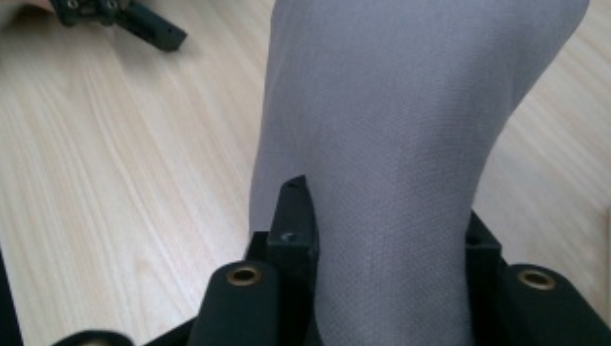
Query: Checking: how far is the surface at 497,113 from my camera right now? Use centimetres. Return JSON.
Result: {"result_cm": 8.3}
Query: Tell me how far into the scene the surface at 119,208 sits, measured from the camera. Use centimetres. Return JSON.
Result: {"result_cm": 25.5}
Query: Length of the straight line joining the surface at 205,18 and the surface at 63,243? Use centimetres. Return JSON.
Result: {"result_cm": 18.4}
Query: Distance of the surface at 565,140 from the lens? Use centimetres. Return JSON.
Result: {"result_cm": 23.1}
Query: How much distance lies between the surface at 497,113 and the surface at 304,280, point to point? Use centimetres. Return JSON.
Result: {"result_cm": 5.0}
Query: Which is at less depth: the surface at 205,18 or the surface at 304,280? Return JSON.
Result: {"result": "surface at 304,280"}
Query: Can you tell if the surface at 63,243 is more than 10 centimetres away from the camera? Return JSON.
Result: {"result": true}
